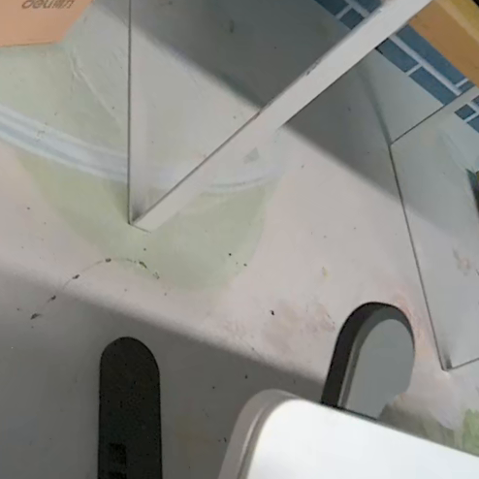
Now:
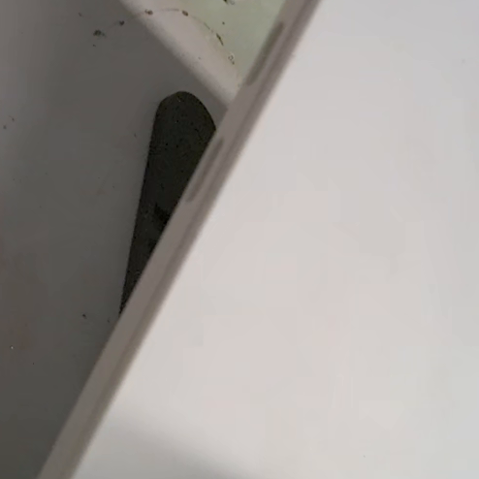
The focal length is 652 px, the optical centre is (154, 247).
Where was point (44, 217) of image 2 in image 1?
out of view
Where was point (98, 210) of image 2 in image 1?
[50, 456]
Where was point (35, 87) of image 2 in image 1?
out of view
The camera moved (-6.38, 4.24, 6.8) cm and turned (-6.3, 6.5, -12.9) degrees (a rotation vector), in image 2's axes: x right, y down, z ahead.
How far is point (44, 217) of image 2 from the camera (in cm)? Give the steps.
In image 1: out of view, so can't triangulate
Estimated depth ≈ 16.3 cm
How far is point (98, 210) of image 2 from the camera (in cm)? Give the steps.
In image 1: (50, 456)
Lens distortion: small, but non-square pixels can throw off triangulation
Estimated depth ≈ 17.7 cm
